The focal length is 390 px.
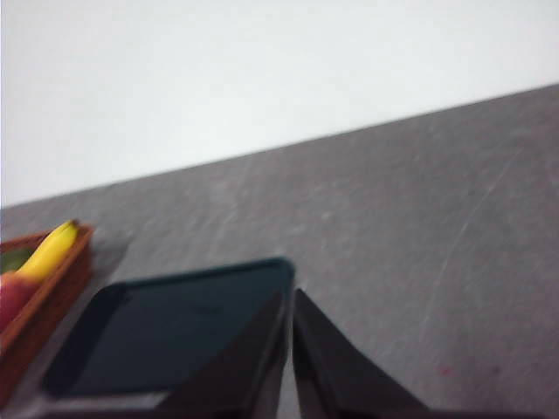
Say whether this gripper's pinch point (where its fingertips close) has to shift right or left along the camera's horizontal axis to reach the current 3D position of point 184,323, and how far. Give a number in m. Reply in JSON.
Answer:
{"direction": "left", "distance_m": 0.113}

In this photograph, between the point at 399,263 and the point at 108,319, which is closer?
the point at 399,263

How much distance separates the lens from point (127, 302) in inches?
19.43

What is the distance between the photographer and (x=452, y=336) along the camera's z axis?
1.109 ft

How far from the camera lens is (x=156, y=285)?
1.661 ft

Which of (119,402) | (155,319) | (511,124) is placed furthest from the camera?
(511,124)

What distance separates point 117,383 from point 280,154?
475mm

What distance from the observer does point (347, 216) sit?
0.52 m

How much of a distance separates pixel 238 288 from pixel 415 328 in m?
0.20

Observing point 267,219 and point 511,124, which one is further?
point 511,124

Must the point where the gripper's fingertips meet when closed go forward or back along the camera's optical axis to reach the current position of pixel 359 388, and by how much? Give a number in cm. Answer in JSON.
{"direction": "back", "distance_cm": 5.2}

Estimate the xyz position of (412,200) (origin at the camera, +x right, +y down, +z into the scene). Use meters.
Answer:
(0.164, -0.011, 0.513)

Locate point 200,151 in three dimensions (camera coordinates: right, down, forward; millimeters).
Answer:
(-175, -116, 802)

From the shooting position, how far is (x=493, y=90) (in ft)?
2.26

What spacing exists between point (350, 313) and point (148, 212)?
0.44 metres

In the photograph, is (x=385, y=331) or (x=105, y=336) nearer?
(x=385, y=331)

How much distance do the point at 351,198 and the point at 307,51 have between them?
292mm

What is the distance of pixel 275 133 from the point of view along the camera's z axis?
766 mm

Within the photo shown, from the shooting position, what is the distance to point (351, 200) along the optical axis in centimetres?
55.1

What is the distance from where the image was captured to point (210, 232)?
23.00 inches

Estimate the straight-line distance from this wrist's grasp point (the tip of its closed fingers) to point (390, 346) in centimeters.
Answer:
25.8

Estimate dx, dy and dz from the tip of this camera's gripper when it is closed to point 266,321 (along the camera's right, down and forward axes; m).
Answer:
(-0.006, -0.001, -0.024)

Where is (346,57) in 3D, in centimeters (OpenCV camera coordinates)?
(10.3, -26.1, 68.0)

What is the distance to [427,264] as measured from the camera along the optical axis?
41.3 centimetres

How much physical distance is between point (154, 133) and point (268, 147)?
0.759ft

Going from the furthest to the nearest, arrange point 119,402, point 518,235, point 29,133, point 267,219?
point 29,133, point 267,219, point 518,235, point 119,402

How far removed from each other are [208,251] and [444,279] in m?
0.30
